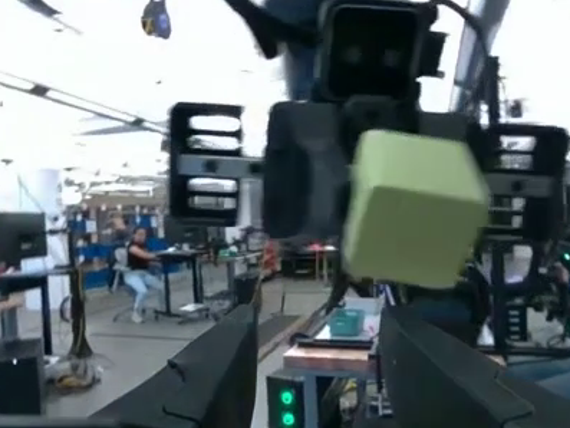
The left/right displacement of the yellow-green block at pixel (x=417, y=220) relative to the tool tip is 2.3 cm right.
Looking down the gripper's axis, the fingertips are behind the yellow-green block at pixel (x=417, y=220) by 1.7 cm.
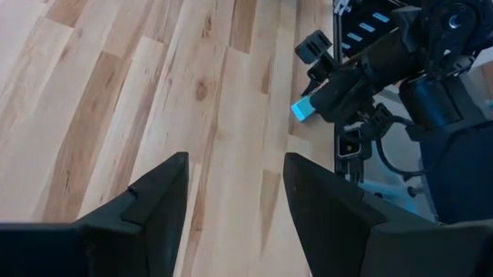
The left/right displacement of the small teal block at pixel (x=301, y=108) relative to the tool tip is 13.5 cm right.
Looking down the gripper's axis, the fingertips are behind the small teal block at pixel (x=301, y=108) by 37.3 cm.
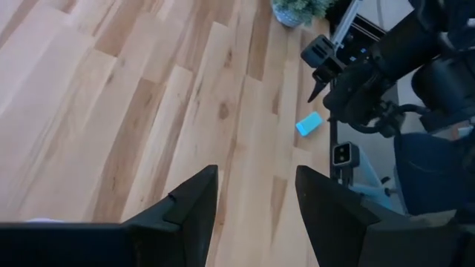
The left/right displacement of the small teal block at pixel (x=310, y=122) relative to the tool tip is 14.0 cm right.
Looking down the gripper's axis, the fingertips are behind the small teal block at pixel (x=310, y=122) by 39.3 cm.
